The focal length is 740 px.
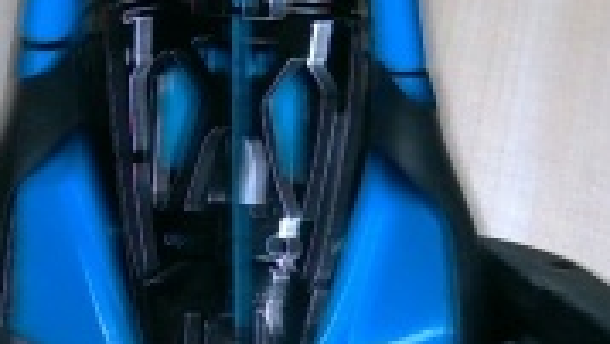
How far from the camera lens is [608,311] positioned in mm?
79

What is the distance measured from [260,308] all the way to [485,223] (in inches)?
2.54

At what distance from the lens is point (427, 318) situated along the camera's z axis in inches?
3.17

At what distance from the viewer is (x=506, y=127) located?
5.70 inches

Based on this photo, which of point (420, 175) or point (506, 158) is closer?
point (420, 175)

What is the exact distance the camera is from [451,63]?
0.151 meters

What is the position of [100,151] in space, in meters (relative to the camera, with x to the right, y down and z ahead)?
(-0.023, -0.002, 0.083)

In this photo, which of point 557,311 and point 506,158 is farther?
point 506,158

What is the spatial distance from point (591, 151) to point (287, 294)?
0.280ft

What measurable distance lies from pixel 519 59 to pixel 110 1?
0.089 m

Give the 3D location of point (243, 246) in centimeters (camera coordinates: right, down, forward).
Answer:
(-0.7, 0.8, 8.1)

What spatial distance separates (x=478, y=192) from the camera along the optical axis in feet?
0.446

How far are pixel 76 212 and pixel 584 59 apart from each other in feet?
0.373

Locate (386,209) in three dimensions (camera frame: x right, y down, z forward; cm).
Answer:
(0.9, 0.4, 8.6)

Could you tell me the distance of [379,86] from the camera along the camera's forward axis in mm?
95

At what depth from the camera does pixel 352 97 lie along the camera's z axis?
9.2 cm

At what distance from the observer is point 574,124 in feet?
0.487

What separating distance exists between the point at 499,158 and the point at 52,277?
91 millimetres

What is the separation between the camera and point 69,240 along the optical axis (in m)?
0.076

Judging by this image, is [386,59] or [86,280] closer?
[86,280]

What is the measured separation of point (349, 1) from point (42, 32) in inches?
1.55

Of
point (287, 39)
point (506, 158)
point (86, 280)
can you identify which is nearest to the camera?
point (86, 280)

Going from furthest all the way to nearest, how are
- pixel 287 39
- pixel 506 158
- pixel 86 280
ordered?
pixel 506 158 > pixel 287 39 > pixel 86 280
